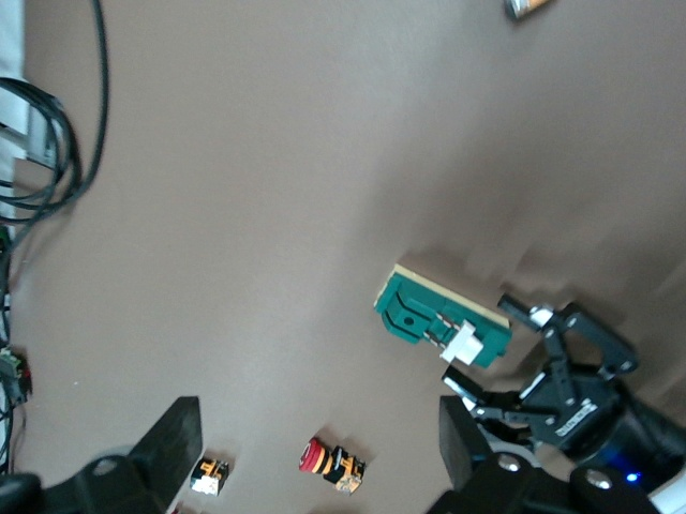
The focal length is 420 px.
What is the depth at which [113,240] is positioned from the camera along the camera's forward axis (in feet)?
1.47

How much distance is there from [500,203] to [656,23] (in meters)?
0.15

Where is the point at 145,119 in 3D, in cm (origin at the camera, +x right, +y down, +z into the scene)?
(-18.6, -12.9, 38.2)

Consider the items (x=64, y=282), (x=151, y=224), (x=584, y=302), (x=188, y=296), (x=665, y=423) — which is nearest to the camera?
(x=665, y=423)

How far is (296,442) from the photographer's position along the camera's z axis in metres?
0.52

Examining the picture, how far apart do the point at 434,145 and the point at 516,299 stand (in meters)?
0.16

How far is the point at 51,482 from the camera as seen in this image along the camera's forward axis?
0.69 metres

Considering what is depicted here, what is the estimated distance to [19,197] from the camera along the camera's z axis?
16.64 inches

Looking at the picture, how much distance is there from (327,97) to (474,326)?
231 millimetres

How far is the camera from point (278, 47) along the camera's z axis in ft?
1.09

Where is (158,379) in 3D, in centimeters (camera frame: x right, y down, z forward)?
(-23.9, 15.4, 52.4)

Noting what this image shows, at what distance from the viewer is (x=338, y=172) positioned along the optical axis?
14.29 inches

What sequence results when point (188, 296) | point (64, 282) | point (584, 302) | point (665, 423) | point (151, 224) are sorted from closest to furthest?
point (665, 423) → point (584, 302) → point (151, 224) → point (188, 296) → point (64, 282)

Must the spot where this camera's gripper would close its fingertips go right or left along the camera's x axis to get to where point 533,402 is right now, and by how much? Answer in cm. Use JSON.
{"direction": "right", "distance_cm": 15.7}

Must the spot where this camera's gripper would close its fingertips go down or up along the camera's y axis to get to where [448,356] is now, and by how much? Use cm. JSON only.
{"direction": "down", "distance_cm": 2.5}

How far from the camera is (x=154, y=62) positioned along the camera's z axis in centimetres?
35.7

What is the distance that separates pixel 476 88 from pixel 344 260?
185mm

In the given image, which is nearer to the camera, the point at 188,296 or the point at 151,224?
the point at 151,224

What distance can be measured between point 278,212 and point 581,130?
0.851 feet

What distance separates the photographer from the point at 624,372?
0.978 ft

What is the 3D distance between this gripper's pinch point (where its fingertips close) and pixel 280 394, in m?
0.35

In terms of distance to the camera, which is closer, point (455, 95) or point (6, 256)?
point (455, 95)

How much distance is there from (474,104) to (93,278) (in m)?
0.45

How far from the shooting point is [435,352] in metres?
0.42

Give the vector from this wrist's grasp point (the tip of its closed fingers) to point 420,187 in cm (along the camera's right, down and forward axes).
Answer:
(7.4, -12.0, 18.8)

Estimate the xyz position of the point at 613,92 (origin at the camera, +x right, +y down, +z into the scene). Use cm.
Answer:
(19.1, -11.9, 29.3)

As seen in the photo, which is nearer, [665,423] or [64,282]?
[665,423]
